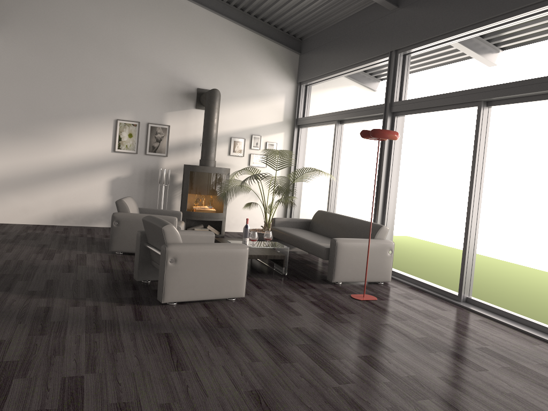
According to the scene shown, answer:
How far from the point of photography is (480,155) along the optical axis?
16.9 feet

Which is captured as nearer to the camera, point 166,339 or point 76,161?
point 166,339

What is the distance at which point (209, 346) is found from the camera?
3333 mm

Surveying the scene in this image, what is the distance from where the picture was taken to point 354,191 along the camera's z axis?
1024 cm

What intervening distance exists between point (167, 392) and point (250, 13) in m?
7.81

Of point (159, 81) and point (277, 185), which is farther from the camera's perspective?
point (277, 185)

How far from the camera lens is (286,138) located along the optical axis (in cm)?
958

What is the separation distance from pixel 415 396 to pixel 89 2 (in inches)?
313

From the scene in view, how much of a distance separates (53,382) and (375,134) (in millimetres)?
3554

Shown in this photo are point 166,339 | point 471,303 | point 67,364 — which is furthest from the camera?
point 471,303

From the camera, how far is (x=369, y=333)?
3.92 m

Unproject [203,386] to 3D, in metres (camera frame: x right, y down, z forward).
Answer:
(-0.41, 1.15, 2.72)

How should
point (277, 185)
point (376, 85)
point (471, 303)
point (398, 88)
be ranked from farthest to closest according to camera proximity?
point (376, 85) > point (277, 185) > point (398, 88) > point (471, 303)

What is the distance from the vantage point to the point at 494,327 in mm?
4408

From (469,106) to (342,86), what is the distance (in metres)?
4.90

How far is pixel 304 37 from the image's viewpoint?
937 centimetres

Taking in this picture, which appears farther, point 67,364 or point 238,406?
point 67,364

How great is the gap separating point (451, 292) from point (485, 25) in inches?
116

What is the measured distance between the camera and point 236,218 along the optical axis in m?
9.31

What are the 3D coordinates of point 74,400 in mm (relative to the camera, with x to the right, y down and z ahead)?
(-1032, 1099, 2448)

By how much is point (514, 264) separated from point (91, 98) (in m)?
7.93

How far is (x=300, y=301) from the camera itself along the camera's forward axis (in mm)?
4725

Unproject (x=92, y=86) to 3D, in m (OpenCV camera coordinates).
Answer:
(-3.14, -1.73, 8.20)
